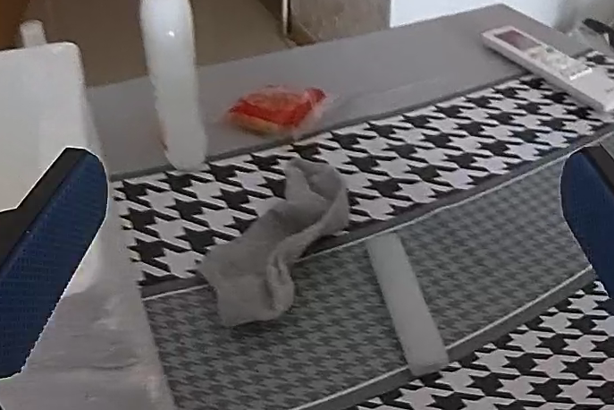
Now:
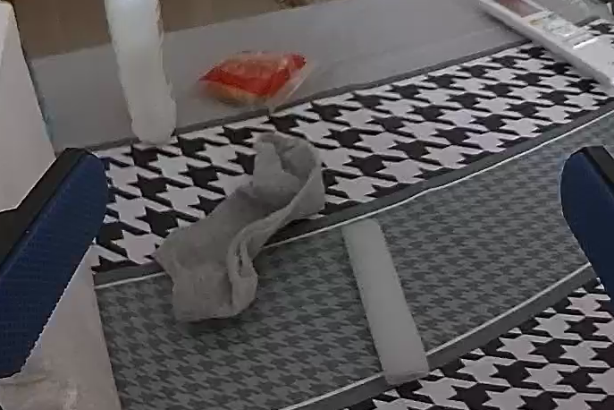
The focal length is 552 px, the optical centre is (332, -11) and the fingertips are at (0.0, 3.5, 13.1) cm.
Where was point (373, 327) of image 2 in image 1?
[398, 327]
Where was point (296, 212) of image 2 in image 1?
[325, 228]
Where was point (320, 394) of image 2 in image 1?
[353, 385]
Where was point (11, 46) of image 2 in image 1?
[80, 86]
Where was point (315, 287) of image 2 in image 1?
[344, 294]
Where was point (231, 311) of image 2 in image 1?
[273, 314]
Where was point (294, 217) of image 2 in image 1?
[323, 233]
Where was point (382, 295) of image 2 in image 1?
[403, 299]
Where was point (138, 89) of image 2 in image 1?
[173, 120]
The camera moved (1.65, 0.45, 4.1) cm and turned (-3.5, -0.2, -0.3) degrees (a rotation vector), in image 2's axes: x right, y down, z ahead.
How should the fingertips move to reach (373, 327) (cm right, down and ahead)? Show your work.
Same point in image 1: (398, 327)
Lens distortion: too large to triangulate
Depth by eye ≈ 23.6 cm
Right of the camera ≈ 2.1 cm
Down from the camera ≈ 16.7 cm
Offset = (right, down, depth) − fingertips = (2.1, 16.7, 23.6) − (0.0, 3.5, 13.1) = (2.1, 13.2, 10.5) cm
Between the fingers? no
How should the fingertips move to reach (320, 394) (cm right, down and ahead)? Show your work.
Same point in image 1: (353, 385)
Lens distortion: noticeable, but triangulation still works here
Without the rotation = (353, 385) rotated by (3.5, 0.2, 0.3) degrees = (352, 336)
Disparity in y = 336 − 394 = -58 px
Pixels from centre = 336 − (-11) = 347 px
Depth = (focal length × move down − pixels from centre × move ahead) / disparity = (552 × 0.45 − 347 × 4.1) / (-58) = (248.4 − 1422.7) / (-58) = -1174.3 / (-58) = 20.2 cm
Right of the camera ≈ -0.5 cm
Down from the camera ≈ 18.4 cm
Offset = (right, down, depth) − fingertips = (-0.5, 18.4, 20.2) − (0.0, 3.5, 13.1) = (-0.5, 14.9, 7.1) cm
Between the fingers? no
